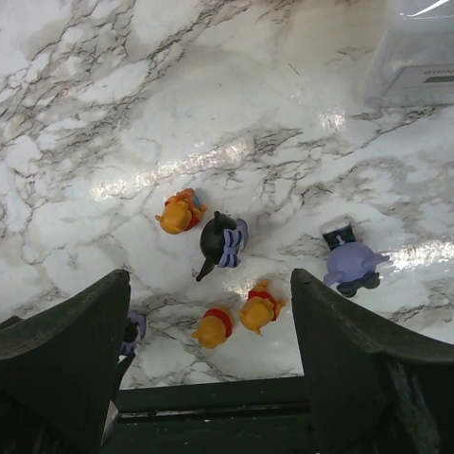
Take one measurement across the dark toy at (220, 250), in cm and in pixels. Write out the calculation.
Real size ~ 3.0 cm
Opposite edges: (200, 243), (238, 256)
Size in the image = sqrt((238 - 200)**2 + (256 - 243)**2) = 40 px
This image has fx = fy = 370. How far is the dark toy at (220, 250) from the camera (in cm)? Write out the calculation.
Depth = focal length * real size / size in the image = 370 * 3.0 / 40 = 27.8 cm
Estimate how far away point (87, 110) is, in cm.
34.5
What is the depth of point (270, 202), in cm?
31.4
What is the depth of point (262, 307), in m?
0.285
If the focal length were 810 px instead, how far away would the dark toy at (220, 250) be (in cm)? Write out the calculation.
Depth = focal length * real size / size in the image = 810 * 3.0 / 40 = 60.8 cm
